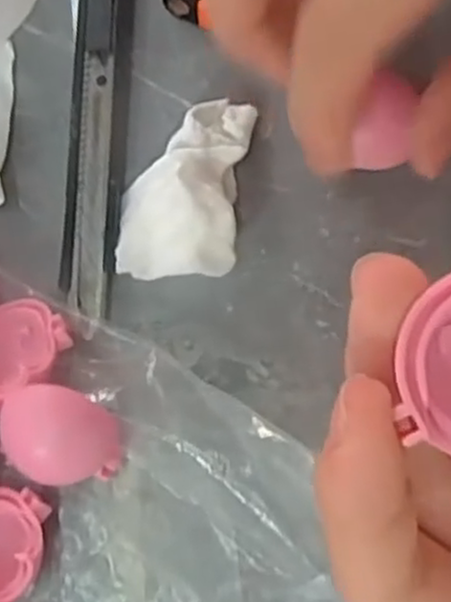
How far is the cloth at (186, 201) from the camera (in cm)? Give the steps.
Edges: (198, 104), (173, 276)
Real size: about 4.8 cm
Size in the image = sqrt((198 - 173)^2 + (276 - 104)^2) = 174 px
Focal length: about 730 px
Distance from the camera = focal length * real size / size in the image = 730 * 4.8 / 174 = 20.1 cm
